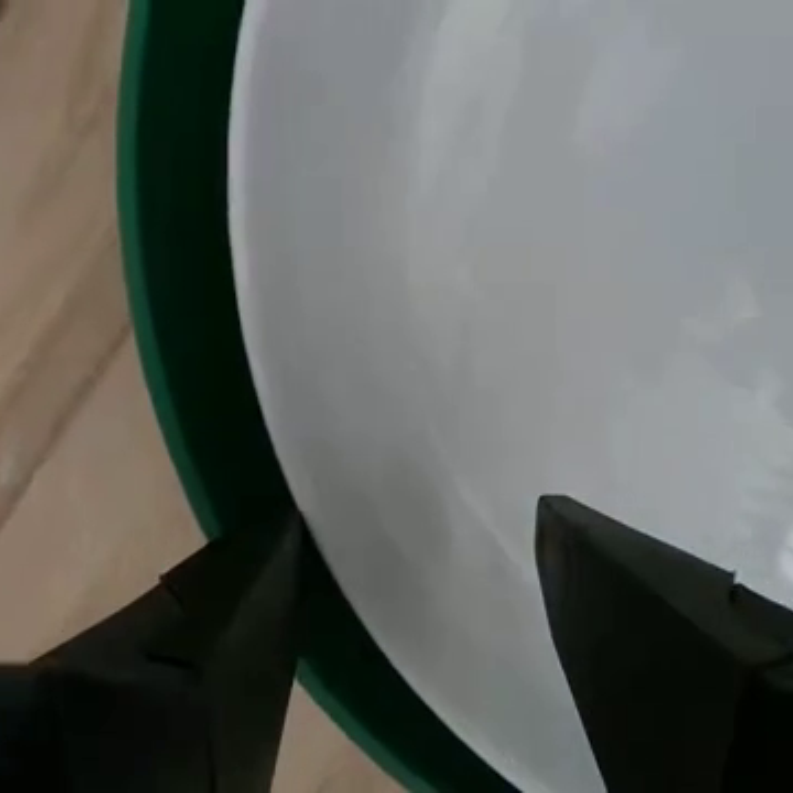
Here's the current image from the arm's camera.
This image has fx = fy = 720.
[request] Please give the horizontal and the vertical move that line up the jaws with the white plate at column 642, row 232. (Unit: m) A rough figure will do. Positive means right and up.
[reply] 0.05, 0.04
[request] Would a 0.03m advance of the TCP along its approach vector fall short of the white plate? Answer yes or no.
[reply] Yes
